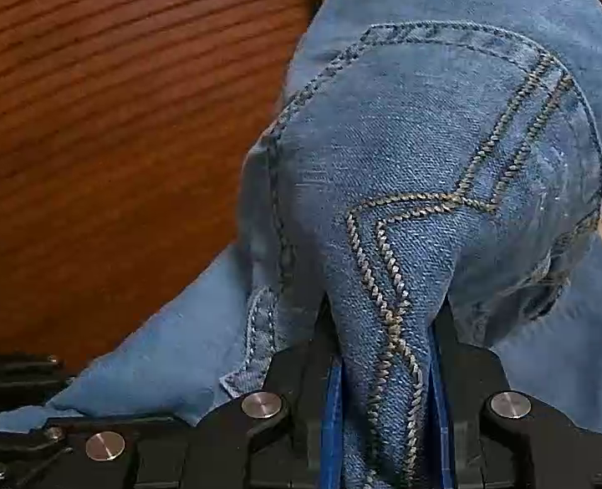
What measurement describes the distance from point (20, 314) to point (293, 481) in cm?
72.7

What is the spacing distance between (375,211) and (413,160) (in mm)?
14

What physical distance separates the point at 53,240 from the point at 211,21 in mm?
361

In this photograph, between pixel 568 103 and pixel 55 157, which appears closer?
pixel 568 103

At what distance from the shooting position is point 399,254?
11.0 centimetres

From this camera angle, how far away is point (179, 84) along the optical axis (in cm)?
66.7

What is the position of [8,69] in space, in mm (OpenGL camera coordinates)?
(-367, 196, -555)

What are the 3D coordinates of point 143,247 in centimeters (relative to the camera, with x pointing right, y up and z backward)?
(-22.6, -0.8, -73.7)

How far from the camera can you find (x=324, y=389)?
103 millimetres

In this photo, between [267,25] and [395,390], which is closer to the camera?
[395,390]

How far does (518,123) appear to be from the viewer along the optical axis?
0.119 meters

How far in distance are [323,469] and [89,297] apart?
0.714 metres

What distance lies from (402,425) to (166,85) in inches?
25.07

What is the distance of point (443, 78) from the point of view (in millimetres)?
122

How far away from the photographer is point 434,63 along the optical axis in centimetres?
12.5

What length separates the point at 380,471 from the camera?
103 millimetres

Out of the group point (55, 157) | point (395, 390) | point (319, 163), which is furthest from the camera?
point (55, 157)

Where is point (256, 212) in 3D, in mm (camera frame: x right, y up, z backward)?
(-13, 9, -148)

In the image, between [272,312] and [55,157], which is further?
[55,157]

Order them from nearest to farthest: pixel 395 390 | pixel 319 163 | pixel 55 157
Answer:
pixel 395 390 → pixel 319 163 → pixel 55 157

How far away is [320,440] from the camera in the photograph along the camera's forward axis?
92 mm

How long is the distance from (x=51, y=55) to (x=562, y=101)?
0.619 m

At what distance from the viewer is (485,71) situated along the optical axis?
122 millimetres
